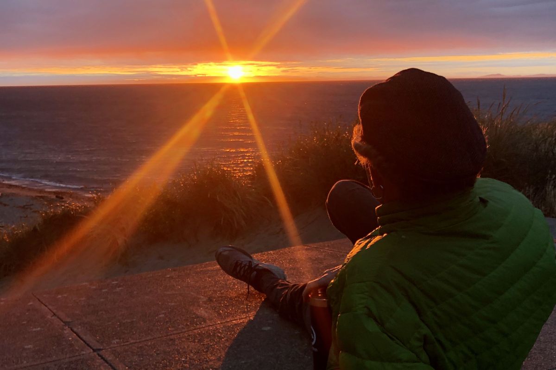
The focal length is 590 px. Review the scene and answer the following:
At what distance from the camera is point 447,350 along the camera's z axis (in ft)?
5.57

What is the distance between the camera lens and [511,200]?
2008 mm

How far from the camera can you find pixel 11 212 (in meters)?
17.5

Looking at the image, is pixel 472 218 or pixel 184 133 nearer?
pixel 472 218

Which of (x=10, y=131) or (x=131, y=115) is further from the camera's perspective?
(x=131, y=115)

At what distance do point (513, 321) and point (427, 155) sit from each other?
0.60 meters

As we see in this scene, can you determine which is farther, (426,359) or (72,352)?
(72,352)

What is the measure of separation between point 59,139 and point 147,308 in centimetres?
4197

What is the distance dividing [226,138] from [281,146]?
26.4 meters

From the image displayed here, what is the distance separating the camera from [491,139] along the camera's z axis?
24.7ft

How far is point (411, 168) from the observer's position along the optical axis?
5.60 ft

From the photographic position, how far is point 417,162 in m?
1.69

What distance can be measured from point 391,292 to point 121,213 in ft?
24.0

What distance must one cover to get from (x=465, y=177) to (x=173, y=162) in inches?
929

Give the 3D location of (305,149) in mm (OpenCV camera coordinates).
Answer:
(410, -534, 8734)

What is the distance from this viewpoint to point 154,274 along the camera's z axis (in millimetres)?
4734

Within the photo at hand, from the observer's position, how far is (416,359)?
1593 millimetres

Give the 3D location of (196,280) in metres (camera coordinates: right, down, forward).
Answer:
(-0.62, 0.72, 4.45)

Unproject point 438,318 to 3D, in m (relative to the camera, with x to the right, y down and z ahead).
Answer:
(0.46, 0.38, 1.67)

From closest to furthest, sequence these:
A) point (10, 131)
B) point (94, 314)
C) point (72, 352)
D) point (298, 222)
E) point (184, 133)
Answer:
1. point (72, 352)
2. point (94, 314)
3. point (298, 222)
4. point (184, 133)
5. point (10, 131)

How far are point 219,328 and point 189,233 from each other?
15.6 ft

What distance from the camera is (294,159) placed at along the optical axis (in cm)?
860

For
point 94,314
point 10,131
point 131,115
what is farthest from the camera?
point 131,115
